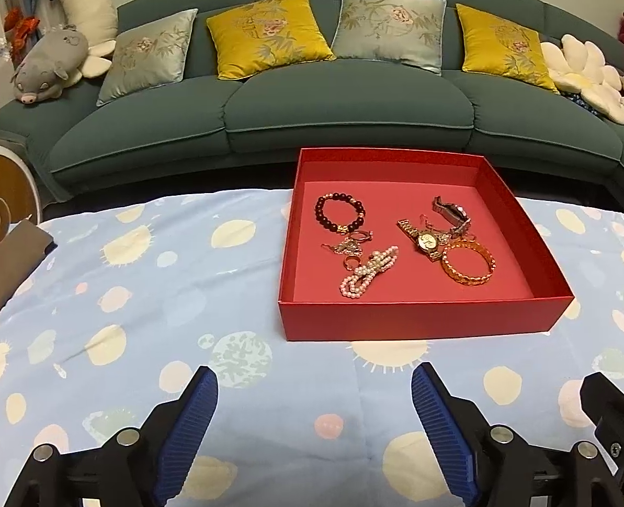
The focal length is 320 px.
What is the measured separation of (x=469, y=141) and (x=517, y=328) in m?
0.794

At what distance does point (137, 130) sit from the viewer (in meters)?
0.835

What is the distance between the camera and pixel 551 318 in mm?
218

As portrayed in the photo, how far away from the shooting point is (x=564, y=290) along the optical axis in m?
0.213

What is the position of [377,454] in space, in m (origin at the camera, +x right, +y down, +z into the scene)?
(0.043, 0.130, 0.178)

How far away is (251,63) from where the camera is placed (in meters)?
0.993

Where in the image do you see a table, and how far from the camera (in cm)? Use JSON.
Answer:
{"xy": [158, 303], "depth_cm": 28.4}

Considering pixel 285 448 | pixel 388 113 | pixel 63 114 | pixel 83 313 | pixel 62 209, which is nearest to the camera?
pixel 285 448

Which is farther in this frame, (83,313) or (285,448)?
(83,313)

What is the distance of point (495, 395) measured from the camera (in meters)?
0.198

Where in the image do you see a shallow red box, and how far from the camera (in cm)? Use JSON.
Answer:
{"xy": [419, 322], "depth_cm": 22.3}

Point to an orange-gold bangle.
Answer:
(467, 264)

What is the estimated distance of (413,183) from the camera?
0.406 metres

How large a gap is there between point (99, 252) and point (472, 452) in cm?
41.7

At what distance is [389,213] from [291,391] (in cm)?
23.0

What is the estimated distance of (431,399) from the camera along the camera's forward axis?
0.087 meters

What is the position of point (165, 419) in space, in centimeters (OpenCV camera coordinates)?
(-4.0, 4.3, 7.2)

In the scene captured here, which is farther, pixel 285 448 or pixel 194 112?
pixel 194 112

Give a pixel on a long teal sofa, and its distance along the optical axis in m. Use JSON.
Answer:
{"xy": [346, 110], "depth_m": 0.804}

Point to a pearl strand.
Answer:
[368,272]

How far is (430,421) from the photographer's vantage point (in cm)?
8.5

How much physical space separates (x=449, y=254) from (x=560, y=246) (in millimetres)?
166

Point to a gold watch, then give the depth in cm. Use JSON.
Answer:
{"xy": [424, 239], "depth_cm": 31.0}
